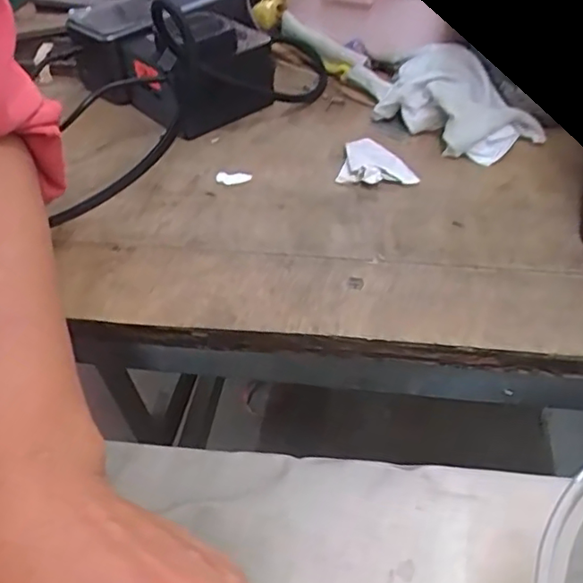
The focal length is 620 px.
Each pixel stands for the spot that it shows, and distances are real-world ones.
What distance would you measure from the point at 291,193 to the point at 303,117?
0.078 meters

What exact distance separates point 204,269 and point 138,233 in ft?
0.167

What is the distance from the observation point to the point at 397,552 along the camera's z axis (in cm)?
22.8

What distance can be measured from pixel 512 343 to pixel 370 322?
0.061 metres

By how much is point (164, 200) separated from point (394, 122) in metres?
0.156

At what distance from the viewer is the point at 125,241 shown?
12.84 inches

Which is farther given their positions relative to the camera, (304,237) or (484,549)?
(304,237)

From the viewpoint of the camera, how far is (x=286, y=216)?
0.334m

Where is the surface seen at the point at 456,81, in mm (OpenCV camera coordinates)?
(99, -126, 373)

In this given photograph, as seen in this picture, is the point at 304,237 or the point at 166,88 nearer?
the point at 304,237

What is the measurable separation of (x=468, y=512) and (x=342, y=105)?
278 millimetres

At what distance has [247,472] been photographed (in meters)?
0.262

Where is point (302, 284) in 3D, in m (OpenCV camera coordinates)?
(0.005, -0.003, 0.298)

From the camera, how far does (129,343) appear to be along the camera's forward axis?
301mm

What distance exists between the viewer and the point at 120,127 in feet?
1.483

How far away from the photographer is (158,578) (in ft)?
0.540

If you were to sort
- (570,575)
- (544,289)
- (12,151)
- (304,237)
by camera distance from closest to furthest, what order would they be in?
(570,575)
(12,151)
(544,289)
(304,237)

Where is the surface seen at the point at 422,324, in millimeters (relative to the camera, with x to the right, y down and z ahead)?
(57, 14, 270)

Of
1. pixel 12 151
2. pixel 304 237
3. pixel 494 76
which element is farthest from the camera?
pixel 494 76

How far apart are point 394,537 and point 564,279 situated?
0.465 ft

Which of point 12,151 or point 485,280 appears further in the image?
point 485,280

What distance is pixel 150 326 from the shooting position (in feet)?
0.935

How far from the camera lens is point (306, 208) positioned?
1.135ft
